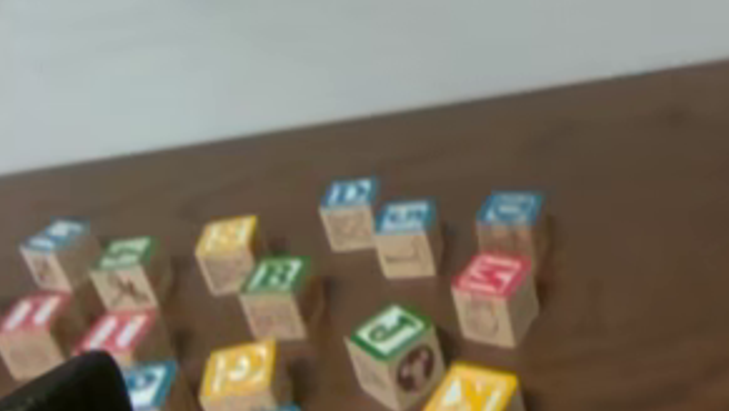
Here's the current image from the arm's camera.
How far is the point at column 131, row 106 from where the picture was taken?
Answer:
From the viewpoint of this photo, the point at column 131, row 106 is 67.7cm away.
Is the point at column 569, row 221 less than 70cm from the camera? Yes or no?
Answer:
Yes.
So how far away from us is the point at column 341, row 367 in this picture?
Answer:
The point at column 341, row 367 appears at a camera distance of 40.5cm.
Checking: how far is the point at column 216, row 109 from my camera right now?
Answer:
The depth of the point at column 216, row 109 is 66.8cm.
